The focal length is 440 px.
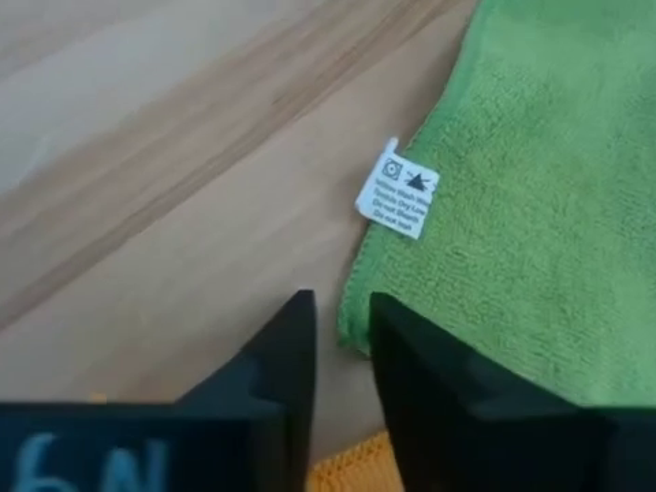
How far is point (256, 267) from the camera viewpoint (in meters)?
0.109

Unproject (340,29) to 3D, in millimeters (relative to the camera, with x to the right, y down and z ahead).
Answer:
(4, -67, 139)

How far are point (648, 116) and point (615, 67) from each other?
0.071ft

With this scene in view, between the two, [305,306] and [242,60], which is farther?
[242,60]

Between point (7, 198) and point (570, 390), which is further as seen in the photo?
point (570, 390)

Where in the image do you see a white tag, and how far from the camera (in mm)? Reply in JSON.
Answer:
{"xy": [398, 190], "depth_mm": 127}

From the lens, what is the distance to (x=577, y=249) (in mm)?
149

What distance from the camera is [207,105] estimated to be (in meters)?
0.113

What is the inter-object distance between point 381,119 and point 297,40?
0.034m

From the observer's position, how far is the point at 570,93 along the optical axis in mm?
163

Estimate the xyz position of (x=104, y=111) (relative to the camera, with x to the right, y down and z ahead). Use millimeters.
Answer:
(-53, -32, 101)

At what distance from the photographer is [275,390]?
0.067 m

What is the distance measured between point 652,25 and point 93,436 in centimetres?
22.4

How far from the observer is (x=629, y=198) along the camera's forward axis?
0.162 m

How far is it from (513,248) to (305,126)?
0.072 meters

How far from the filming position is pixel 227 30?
0.121 m

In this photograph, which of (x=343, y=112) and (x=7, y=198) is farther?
(x=343, y=112)

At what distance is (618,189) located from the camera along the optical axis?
16.1 centimetres
